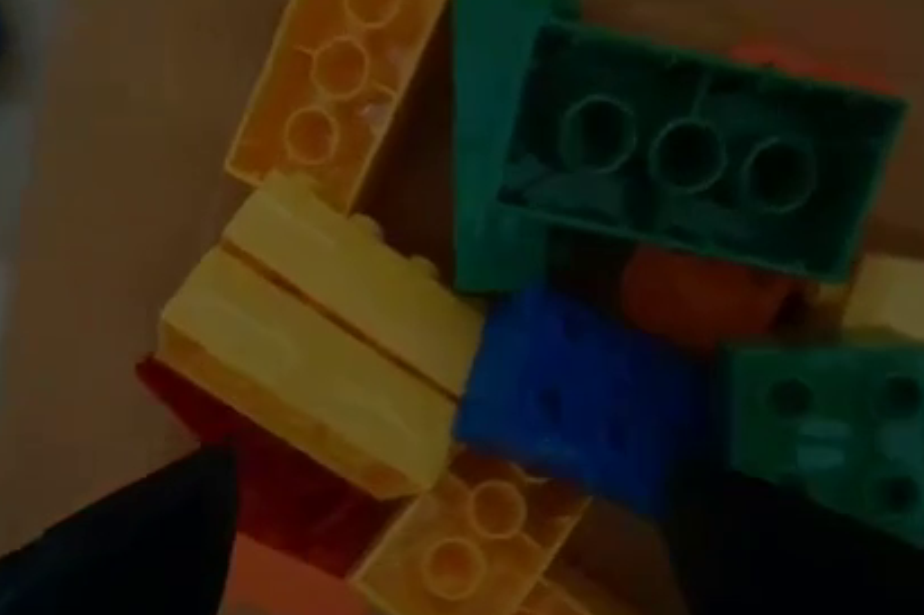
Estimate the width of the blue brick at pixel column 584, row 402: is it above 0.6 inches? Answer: yes
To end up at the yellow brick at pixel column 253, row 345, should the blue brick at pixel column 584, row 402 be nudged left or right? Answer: left
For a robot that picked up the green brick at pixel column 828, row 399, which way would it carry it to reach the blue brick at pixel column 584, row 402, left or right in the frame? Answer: left
